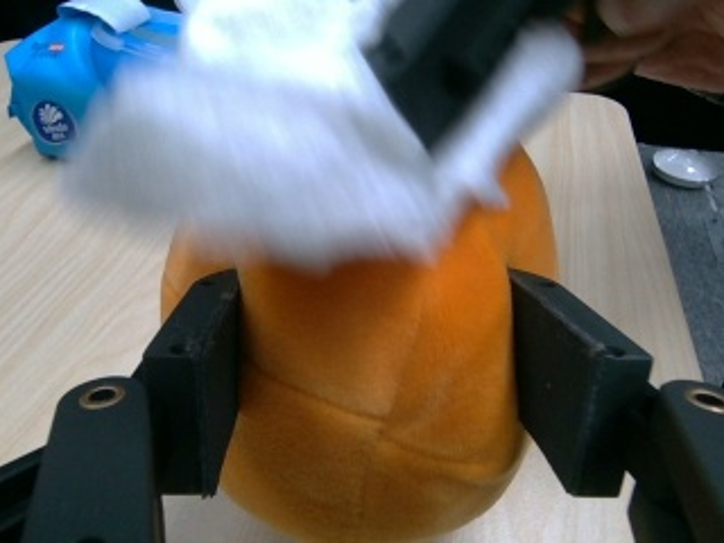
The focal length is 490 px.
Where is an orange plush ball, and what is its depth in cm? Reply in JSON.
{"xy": [376, 449], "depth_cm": 7.4}
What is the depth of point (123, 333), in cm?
22.5
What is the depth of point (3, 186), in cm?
31.2
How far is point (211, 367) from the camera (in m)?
0.072
